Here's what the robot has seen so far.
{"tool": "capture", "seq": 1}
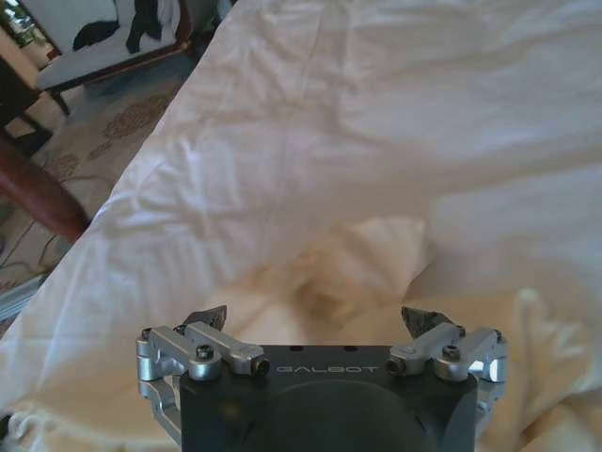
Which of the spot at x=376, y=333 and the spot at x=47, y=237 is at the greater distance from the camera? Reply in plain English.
The spot at x=47, y=237 is further.
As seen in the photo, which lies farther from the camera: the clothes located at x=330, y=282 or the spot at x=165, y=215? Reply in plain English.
That's the spot at x=165, y=215.
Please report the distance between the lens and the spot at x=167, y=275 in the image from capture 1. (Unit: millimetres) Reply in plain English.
I'd estimate 540 millimetres.
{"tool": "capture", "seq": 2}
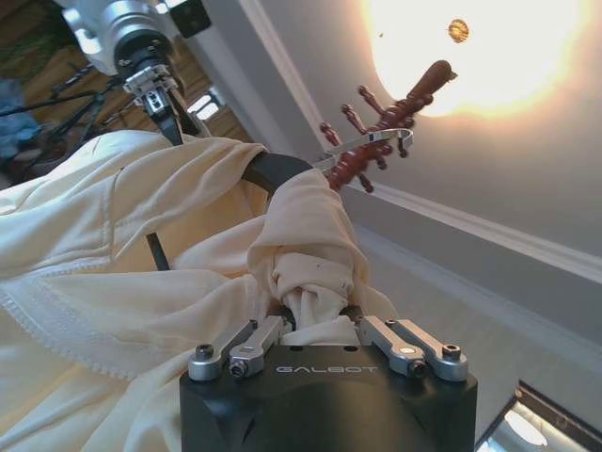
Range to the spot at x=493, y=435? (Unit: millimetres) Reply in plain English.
Around 2953 millimetres.
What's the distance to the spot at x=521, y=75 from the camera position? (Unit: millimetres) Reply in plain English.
It's roughly 1945 millimetres from the lens.
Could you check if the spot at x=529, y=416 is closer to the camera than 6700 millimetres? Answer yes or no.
Yes.
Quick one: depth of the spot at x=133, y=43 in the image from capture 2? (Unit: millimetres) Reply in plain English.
It's about 378 millimetres away.
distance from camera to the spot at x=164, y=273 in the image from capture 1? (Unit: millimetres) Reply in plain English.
545 millimetres.
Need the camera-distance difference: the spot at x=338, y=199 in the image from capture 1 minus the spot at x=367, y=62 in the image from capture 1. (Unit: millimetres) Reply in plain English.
Something like -225 millimetres.
